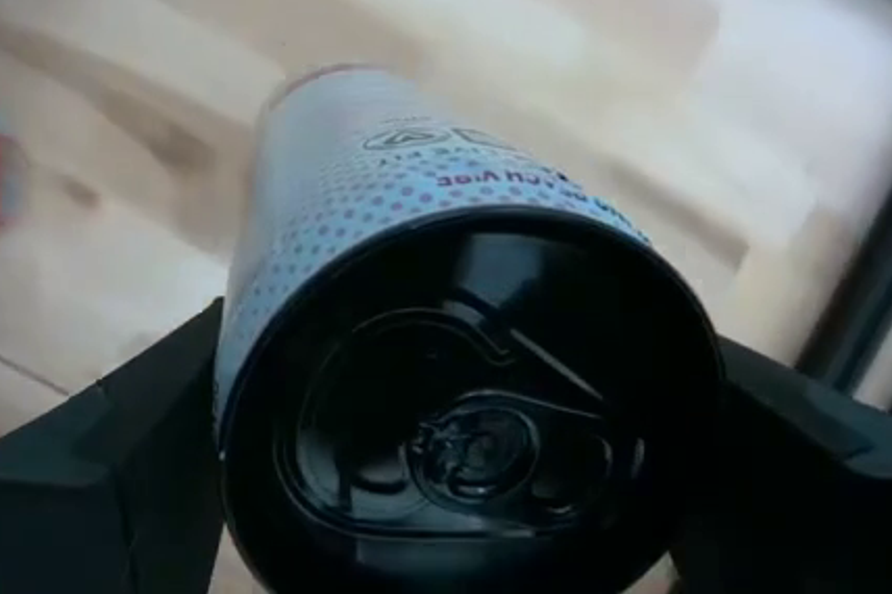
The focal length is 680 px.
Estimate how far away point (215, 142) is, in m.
0.305
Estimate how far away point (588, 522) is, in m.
0.079
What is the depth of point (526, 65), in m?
0.314
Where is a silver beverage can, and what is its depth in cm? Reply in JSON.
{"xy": [430, 251], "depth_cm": 7.1}
